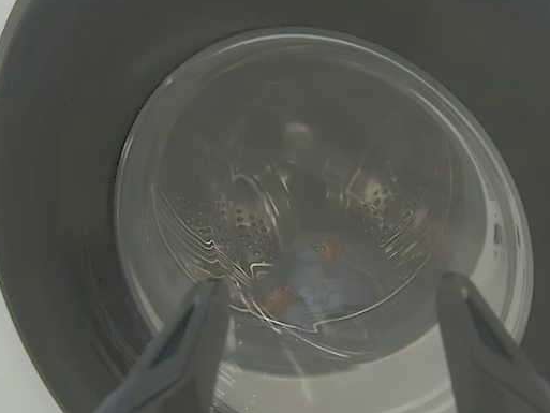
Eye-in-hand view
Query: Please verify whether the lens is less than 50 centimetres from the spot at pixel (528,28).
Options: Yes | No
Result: Yes
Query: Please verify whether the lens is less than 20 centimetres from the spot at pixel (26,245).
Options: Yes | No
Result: No
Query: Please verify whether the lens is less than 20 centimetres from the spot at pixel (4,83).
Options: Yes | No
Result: No
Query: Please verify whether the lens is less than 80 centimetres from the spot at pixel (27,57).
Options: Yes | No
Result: Yes
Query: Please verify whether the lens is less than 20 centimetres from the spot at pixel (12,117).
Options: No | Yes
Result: No
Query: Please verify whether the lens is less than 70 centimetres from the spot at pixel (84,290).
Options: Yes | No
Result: Yes
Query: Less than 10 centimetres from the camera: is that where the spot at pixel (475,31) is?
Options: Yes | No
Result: No
